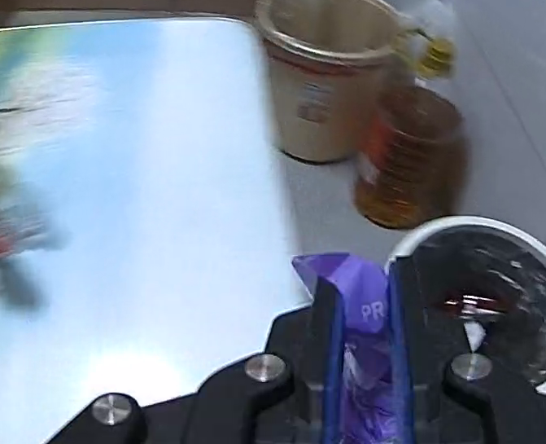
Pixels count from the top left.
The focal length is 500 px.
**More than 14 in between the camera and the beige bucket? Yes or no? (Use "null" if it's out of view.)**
yes

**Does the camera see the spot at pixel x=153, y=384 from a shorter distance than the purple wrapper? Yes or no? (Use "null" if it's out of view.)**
no

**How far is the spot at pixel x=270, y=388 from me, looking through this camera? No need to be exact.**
3 in

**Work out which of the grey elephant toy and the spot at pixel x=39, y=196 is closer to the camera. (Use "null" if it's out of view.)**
null

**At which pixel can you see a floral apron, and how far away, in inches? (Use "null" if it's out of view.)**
null

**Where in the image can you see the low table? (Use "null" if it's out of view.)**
x=147, y=160

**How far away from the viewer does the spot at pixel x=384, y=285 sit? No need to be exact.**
5 in

